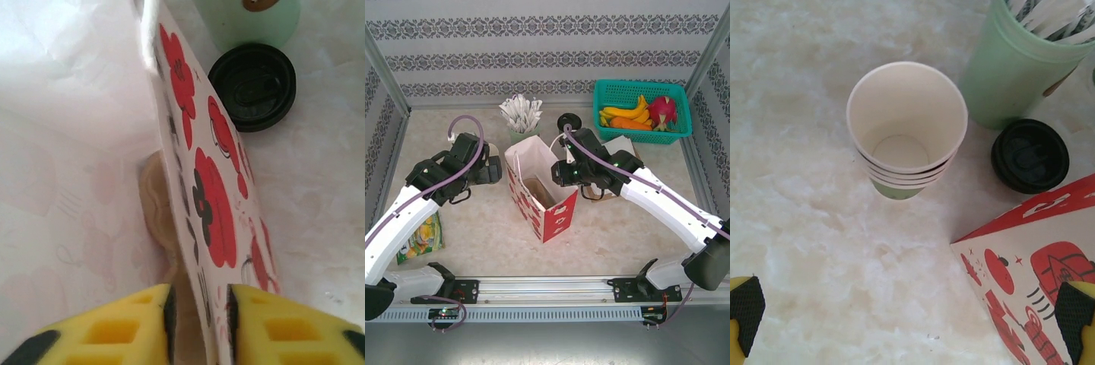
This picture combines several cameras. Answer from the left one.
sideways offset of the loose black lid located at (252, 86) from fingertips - 5.6 centimetres right
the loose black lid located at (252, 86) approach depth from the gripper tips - 26.2 centimetres
